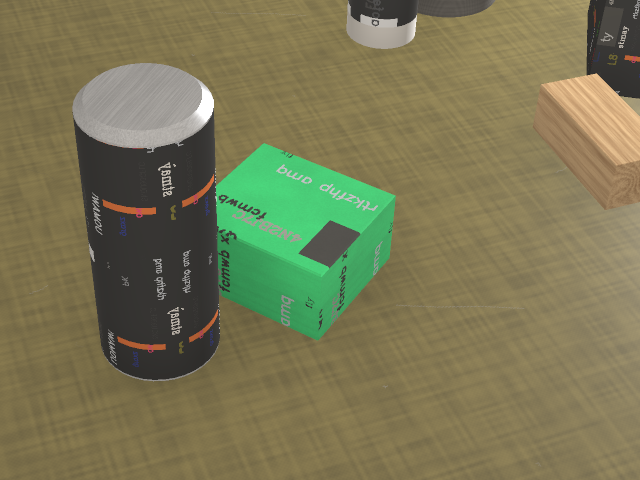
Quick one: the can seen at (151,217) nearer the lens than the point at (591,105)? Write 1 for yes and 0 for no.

1

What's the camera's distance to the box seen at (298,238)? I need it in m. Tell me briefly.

Maybe 0.524 m.

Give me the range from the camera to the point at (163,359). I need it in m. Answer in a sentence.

It's about 0.498 m away.

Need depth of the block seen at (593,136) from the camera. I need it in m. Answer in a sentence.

It's roughly 0.612 m from the lens.

